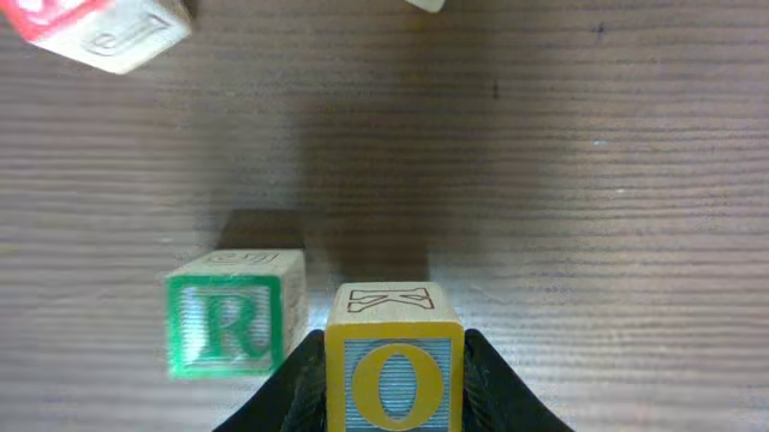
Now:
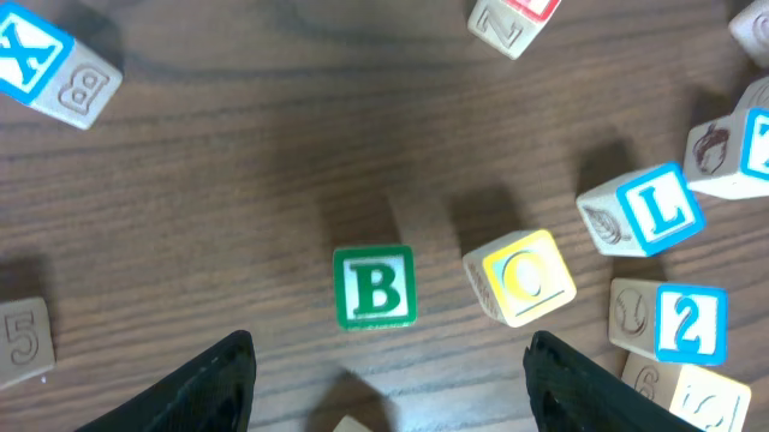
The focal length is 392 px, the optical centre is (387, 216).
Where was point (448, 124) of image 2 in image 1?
out of view
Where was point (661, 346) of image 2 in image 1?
out of view
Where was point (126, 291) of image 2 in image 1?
out of view
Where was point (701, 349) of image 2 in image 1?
out of view
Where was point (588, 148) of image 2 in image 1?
out of view
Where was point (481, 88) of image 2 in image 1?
out of view
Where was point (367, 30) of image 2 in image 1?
out of view
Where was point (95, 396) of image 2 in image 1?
out of view
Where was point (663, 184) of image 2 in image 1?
out of view
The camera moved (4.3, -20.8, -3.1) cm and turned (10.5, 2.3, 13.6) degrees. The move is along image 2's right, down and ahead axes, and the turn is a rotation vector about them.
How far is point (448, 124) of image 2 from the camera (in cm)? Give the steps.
In image 1: out of view, so can't triangulate
Depth ≈ 18.4 cm
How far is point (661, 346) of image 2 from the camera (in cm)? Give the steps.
In image 1: out of view, so can't triangulate
Depth ≈ 15.1 cm
